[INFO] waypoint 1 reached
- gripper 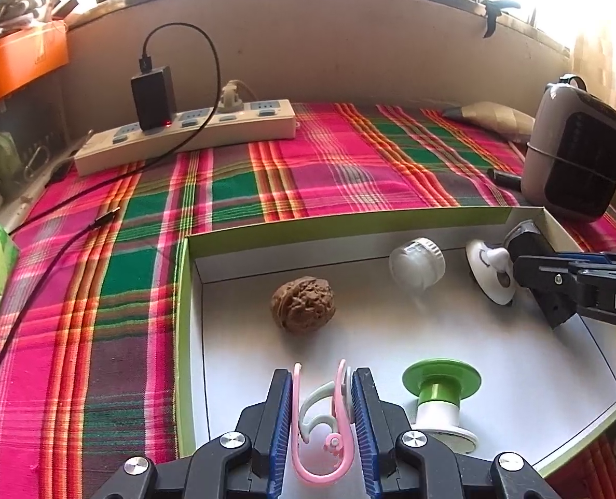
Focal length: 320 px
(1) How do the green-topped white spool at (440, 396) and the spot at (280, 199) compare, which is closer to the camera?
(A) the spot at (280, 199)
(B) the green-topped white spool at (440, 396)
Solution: (B)
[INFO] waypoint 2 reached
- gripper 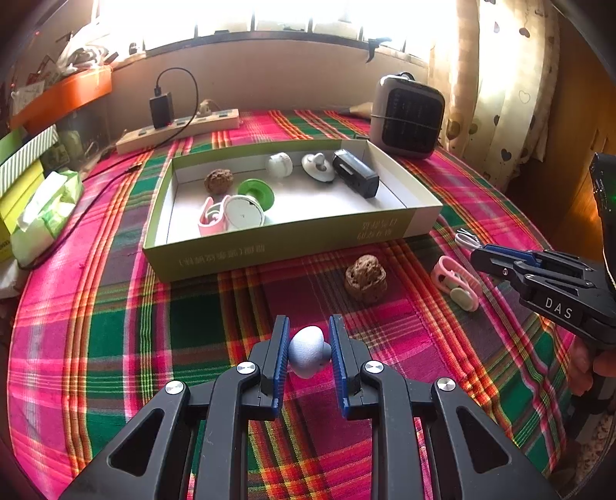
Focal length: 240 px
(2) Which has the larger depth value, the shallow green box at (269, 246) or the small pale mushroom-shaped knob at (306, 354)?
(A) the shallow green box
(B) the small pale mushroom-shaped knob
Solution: (A)
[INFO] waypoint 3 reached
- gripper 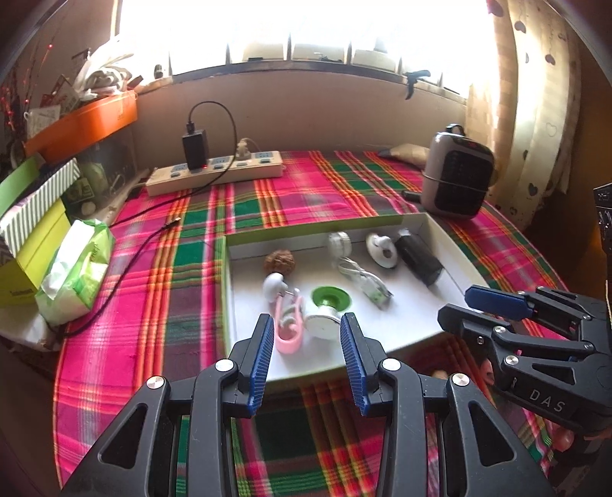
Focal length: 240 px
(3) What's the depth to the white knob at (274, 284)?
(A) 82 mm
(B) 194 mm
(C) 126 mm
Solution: (B)
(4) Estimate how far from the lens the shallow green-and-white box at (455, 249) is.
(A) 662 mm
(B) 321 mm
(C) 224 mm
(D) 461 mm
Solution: (C)
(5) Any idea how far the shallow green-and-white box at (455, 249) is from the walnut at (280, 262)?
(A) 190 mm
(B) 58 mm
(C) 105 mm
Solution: (A)
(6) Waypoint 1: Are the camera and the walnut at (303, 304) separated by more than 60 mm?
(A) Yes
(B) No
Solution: (A)
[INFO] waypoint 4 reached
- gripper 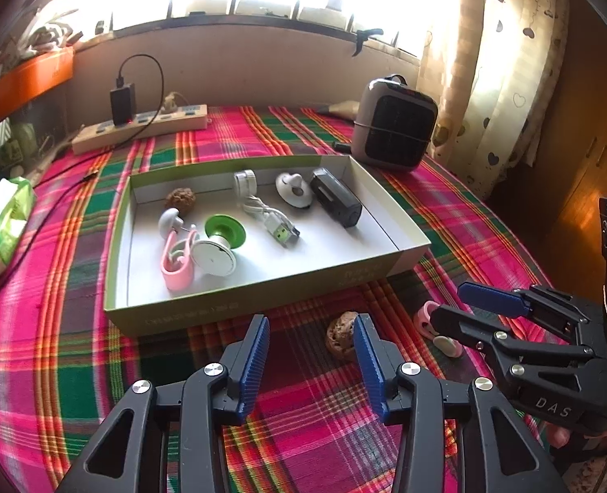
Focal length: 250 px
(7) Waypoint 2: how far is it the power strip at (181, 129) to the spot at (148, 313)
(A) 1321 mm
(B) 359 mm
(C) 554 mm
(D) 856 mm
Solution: (B)
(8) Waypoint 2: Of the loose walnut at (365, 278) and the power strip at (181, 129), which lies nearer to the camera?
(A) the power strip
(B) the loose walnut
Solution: (B)
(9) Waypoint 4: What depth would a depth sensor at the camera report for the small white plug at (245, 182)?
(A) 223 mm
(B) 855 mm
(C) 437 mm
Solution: (A)
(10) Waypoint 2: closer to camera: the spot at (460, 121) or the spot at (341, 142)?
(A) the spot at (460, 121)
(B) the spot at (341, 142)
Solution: (B)
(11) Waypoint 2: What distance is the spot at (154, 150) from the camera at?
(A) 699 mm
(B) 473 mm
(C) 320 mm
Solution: (C)
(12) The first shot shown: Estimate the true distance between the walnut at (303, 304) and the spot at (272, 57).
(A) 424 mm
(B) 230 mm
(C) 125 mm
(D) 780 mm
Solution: (A)
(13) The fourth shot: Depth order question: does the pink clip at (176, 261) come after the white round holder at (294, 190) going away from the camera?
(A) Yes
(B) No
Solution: (B)
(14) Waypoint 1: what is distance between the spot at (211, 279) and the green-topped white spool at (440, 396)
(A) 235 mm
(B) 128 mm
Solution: (B)
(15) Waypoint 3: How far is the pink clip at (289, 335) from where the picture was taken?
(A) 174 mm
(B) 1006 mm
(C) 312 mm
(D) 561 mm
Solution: (A)
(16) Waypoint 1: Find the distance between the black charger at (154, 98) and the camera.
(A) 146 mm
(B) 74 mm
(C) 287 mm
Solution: (C)
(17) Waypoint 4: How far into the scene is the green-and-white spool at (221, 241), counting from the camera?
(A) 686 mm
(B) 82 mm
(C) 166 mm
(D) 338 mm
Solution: (C)
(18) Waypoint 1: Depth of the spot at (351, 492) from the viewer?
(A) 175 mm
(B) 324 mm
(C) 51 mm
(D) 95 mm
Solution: (D)
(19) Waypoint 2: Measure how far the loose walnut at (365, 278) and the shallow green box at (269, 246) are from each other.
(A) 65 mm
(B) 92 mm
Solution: (A)
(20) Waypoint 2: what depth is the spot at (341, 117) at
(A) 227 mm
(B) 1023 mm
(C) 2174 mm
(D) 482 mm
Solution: (D)
